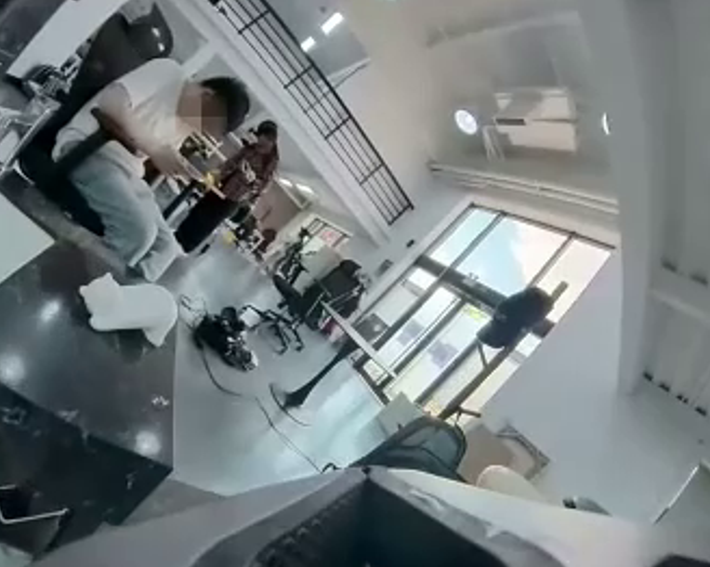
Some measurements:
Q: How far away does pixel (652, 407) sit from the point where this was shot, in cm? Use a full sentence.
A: Measured from the camera, pixel (652, 407) is 285 cm away.
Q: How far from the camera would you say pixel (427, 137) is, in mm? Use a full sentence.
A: Along the camera's viewing axis, pixel (427, 137) is 7319 mm out.
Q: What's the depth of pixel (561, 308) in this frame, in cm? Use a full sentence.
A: Pixel (561, 308) has a depth from the camera of 462 cm.
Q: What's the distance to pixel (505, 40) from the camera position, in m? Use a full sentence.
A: Pixel (505, 40) has a depth from the camera of 4.63 m.
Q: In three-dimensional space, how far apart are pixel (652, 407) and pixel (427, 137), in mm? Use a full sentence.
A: The distance from pixel (652, 407) to pixel (427, 137) is 6844 mm.
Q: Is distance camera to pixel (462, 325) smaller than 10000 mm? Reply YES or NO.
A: YES
